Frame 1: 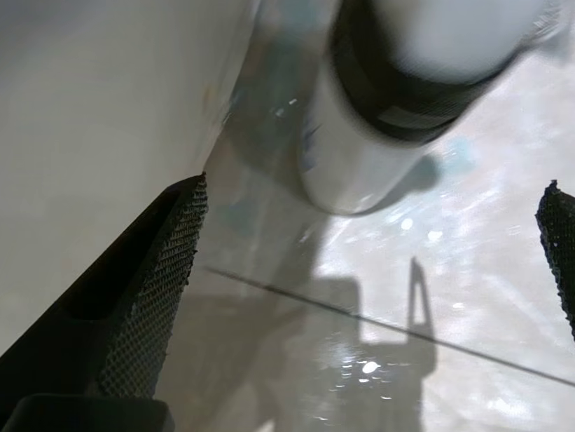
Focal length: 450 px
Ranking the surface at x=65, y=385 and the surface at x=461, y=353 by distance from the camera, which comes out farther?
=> the surface at x=461, y=353
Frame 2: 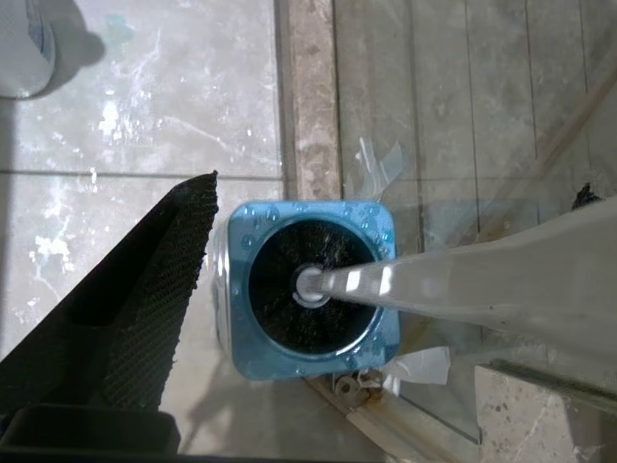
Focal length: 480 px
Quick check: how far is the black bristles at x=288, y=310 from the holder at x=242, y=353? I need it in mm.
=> 36 millimeters
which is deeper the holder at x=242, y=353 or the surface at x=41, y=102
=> the surface at x=41, y=102
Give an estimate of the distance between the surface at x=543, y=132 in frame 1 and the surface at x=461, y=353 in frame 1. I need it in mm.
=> 177 millimeters
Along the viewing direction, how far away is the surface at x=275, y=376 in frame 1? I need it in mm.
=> 273 millimeters
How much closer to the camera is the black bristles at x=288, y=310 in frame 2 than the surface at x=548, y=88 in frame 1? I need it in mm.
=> 48 millimeters
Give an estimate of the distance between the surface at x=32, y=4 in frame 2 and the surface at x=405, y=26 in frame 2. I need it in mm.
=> 332 millimeters
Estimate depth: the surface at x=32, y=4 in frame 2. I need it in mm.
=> 346 millimeters
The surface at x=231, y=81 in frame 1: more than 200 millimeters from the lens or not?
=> yes
